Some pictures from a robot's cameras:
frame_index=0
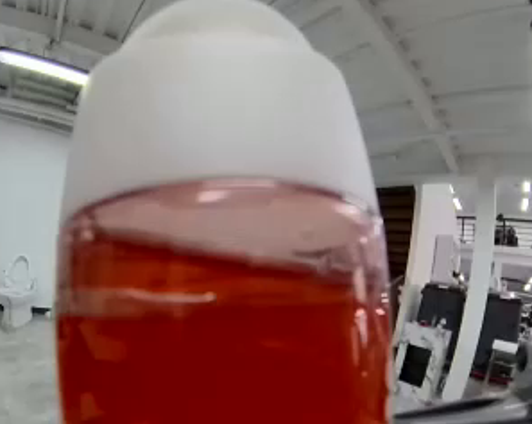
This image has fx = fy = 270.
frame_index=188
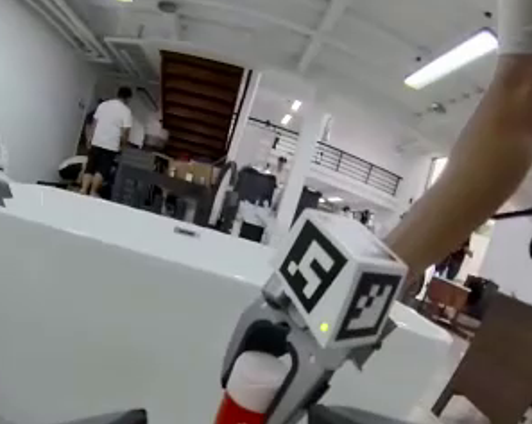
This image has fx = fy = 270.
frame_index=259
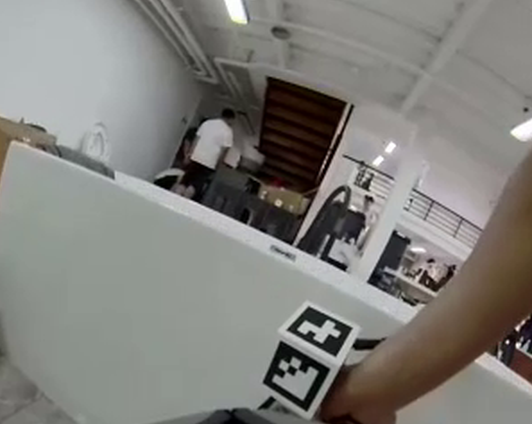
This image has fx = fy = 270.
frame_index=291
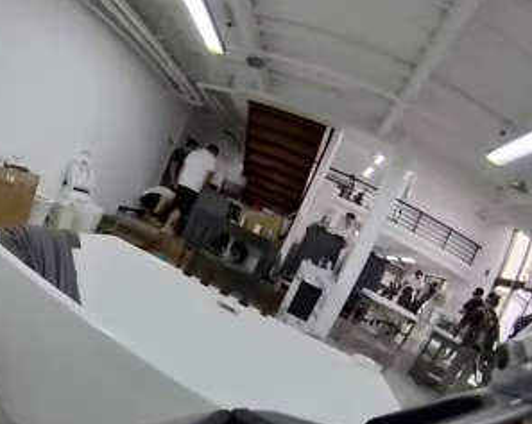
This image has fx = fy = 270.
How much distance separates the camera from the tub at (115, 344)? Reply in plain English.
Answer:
The picture puts the tub at (115, 344) at a depth of 1.5ft.
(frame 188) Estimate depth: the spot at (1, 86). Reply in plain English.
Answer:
The spot at (1, 86) has a depth from the camera of 7.0ft.
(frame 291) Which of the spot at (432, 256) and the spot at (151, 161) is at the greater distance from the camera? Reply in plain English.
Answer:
For the spot at (432, 256) versus the spot at (151, 161), the deeper object is the spot at (432, 256).
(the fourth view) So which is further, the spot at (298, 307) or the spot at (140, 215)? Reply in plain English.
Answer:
Of the two, the spot at (298, 307) and the spot at (140, 215), the farther is the spot at (140, 215).
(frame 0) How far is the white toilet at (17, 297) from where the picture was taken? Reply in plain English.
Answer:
The distance between the camera and the white toilet at (17, 297) comes out to 6.4ft.
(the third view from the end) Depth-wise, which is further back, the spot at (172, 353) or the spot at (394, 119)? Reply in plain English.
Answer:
Seen from the camera, of the spot at (172, 353) and the spot at (394, 119) the further one is the spot at (394, 119).
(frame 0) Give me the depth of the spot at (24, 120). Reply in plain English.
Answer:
The distance from the camera to the spot at (24, 120) is 8.7ft.
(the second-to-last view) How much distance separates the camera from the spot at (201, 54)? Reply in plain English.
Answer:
The distance between the lens and the spot at (201, 54) is 12.2ft.
